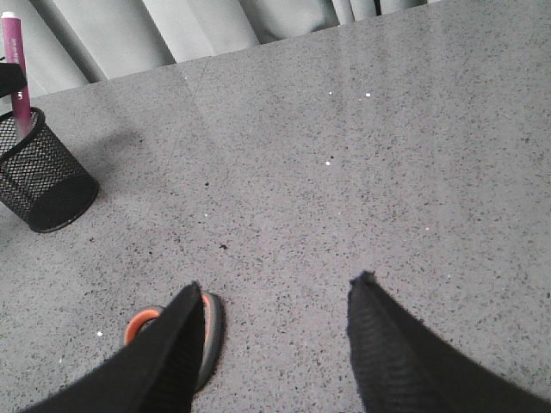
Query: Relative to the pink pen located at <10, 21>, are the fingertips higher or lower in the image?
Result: lower
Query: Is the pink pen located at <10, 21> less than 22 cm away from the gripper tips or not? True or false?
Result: false
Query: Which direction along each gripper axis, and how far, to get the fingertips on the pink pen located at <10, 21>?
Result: left 24.4 cm, then up 8.6 cm, then forward 33.0 cm
